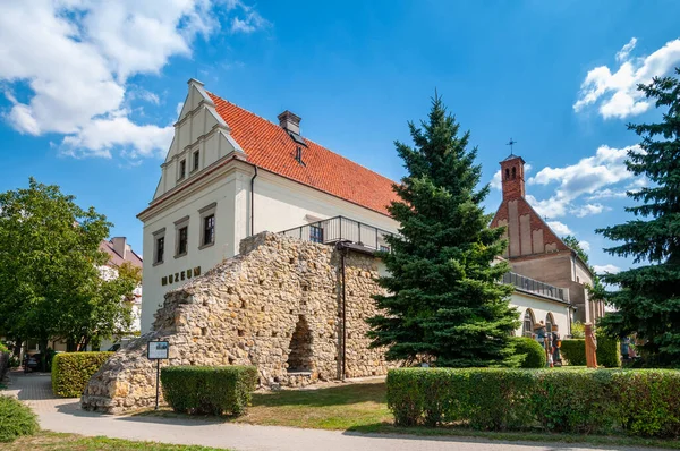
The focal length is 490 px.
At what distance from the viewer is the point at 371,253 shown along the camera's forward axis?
1922 cm

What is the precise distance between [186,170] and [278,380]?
41.0 feet

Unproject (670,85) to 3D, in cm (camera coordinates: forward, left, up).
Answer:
(1262, -844, 358)

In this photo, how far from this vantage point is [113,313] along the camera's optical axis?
23578 millimetres

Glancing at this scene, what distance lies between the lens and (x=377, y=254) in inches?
629

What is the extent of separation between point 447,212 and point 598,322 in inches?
197

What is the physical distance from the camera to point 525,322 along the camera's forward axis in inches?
1227

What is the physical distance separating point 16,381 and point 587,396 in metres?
22.0

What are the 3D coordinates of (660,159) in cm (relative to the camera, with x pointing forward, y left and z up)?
(1245, -807, 167)

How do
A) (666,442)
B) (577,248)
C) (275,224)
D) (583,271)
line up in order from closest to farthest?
(666,442) < (275,224) < (583,271) < (577,248)

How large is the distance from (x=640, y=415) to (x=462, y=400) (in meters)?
2.73

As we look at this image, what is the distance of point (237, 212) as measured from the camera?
65.4 ft

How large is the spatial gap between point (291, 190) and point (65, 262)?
448 inches

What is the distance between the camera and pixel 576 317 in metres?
39.4

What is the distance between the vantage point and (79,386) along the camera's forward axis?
15102 mm

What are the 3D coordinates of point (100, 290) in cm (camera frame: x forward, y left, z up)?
(2336, 1134, -308)

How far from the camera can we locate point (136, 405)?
471 inches

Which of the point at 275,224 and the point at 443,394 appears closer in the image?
the point at 443,394

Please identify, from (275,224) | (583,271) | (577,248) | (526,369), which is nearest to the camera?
(526,369)

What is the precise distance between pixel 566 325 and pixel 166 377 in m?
33.7

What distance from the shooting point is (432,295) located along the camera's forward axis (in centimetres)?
1405

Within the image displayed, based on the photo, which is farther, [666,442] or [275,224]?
[275,224]

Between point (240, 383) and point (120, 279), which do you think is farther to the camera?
point (120, 279)
